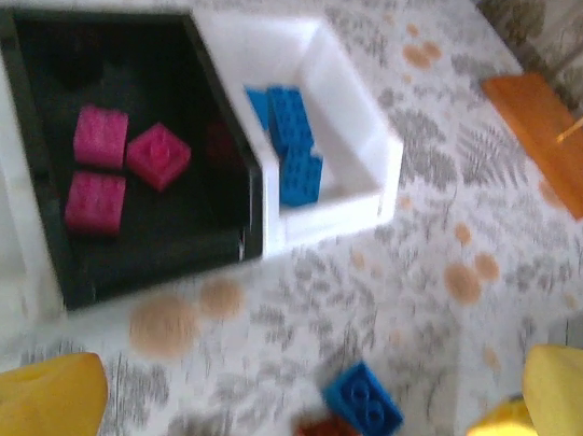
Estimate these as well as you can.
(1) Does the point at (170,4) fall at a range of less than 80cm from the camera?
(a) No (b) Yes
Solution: (b) Yes
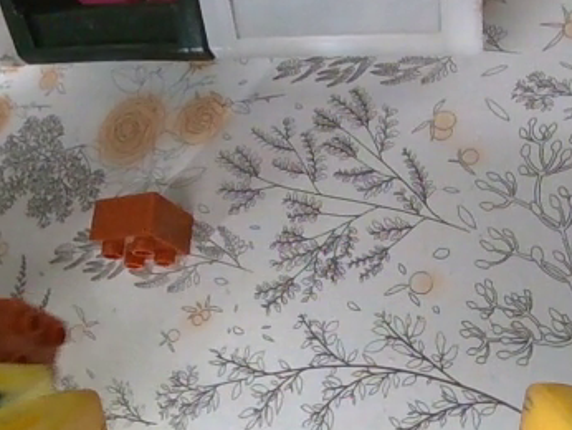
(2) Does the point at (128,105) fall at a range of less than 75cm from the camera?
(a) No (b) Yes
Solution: (b) Yes
